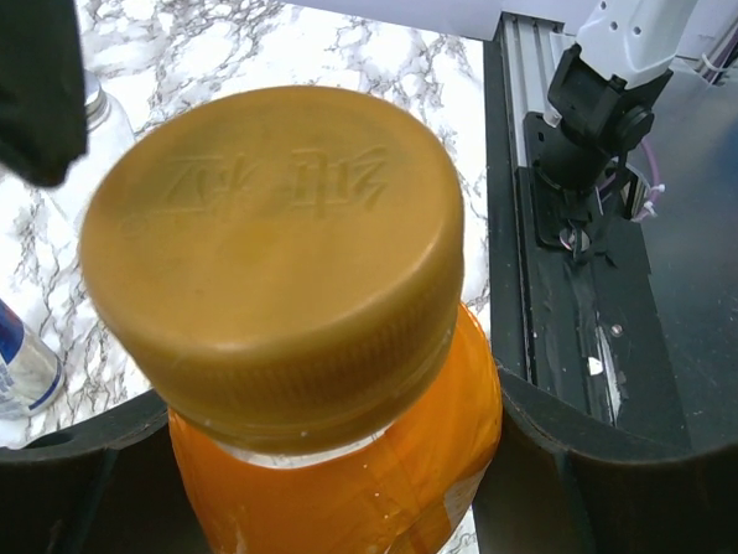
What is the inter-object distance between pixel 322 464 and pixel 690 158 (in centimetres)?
66.5

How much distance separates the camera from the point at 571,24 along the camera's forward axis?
0.694 metres

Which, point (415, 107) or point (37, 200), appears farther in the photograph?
point (415, 107)

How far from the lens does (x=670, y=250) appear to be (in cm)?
48.5

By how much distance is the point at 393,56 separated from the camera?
611mm

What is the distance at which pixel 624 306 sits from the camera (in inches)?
17.28

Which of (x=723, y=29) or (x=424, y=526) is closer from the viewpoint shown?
(x=424, y=526)

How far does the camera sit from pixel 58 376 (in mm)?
332

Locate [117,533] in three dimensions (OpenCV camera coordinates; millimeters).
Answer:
(-35, 36, 67)

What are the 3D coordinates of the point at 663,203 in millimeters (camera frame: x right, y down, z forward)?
(321, -80, 523)

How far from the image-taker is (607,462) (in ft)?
0.173

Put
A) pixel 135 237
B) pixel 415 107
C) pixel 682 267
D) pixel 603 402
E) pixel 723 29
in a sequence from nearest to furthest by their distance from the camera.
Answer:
pixel 135 237, pixel 603 402, pixel 682 267, pixel 415 107, pixel 723 29

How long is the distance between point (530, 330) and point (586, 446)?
14.54 inches

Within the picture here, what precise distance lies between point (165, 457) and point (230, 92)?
52.0 centimetres

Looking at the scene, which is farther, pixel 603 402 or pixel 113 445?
pixel 603 402

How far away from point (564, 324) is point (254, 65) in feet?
1.447

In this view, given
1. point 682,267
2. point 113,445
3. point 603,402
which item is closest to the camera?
point 113,445

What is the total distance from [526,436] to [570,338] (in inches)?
14.64

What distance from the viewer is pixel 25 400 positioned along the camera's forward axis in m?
0.308

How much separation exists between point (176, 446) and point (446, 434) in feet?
0.144

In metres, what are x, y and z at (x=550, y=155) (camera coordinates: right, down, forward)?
(0.185, -0.124, 0.493)

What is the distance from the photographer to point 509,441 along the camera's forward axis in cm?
8.5

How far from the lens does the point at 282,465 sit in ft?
0.201
